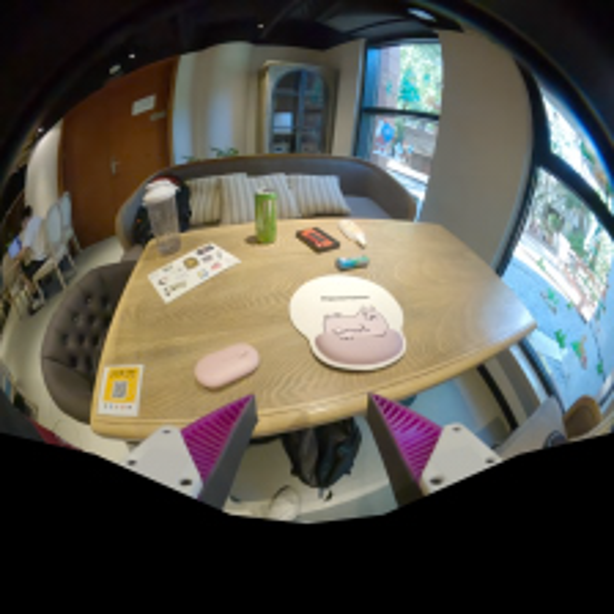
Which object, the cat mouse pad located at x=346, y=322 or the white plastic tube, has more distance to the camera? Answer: the white plastic tube
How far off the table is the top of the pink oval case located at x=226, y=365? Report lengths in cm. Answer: approx. 1.7 cm
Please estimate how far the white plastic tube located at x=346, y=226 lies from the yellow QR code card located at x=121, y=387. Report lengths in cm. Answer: approx. 73.2 cm
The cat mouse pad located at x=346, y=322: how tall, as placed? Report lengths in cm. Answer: approx. 2.0 cm
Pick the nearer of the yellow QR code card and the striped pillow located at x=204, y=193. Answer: the yellow QR code card
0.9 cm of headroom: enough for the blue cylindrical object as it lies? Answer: no
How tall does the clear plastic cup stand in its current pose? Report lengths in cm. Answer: approx. 19.2 cm
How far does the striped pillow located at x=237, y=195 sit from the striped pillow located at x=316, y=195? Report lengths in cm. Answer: approx. 47.6 cm
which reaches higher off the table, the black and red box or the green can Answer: the green can
